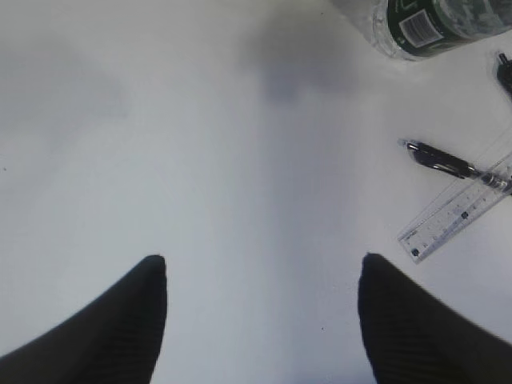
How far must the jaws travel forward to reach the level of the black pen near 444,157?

20.3 cm

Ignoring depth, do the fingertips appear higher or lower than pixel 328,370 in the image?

higher

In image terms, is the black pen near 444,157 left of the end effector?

nope

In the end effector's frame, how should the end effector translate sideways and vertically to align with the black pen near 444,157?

right: 14.7 cm and down: 2.5 cm

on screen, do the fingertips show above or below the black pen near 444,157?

below

